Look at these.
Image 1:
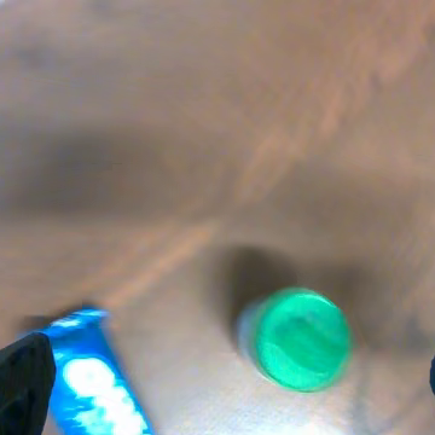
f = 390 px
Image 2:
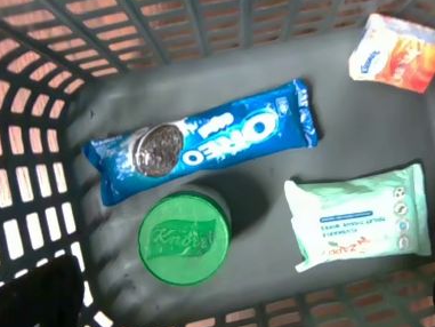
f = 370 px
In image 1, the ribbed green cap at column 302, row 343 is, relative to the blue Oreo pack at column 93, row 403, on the right.
